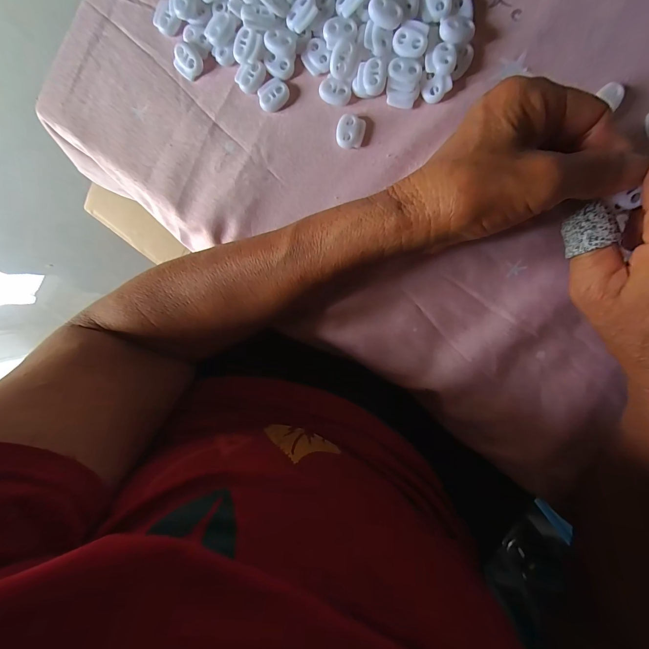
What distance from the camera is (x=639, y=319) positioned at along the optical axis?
165 mm

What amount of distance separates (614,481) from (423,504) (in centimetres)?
12.2

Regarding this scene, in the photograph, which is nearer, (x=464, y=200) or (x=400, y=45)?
(x=464, y=200)

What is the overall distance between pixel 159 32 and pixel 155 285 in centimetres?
19.0

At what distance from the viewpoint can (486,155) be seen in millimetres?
148

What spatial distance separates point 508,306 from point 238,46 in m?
0.259

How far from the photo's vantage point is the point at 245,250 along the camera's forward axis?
0.192 meters

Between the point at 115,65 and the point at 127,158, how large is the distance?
68 mm

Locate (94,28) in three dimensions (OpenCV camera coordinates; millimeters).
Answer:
(-171, -220, 237)

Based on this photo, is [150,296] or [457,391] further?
[457,391]

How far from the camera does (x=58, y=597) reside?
0.090m

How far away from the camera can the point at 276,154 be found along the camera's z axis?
0.765 ft

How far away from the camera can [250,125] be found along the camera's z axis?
0.233 m

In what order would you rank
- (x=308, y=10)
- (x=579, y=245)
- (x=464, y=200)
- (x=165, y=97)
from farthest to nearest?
(x=165, y=97)
(x=308, y=10)
(x=579, y=245)
(x=464, y=200)

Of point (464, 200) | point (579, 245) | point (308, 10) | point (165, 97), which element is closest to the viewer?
point (464, 200)

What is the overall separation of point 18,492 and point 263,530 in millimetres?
92

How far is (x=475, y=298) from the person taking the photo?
0.754ft

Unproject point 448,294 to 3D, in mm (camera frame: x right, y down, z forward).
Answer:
(90, -22, 231)

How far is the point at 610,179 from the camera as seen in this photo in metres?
0.158

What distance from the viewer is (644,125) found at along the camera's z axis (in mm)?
206

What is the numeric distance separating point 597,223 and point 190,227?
26.4 centimetres

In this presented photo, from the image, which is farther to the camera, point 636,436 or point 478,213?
point 636,436

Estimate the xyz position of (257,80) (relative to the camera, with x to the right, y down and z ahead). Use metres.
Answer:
(-0.047, -0.173, 0.226)
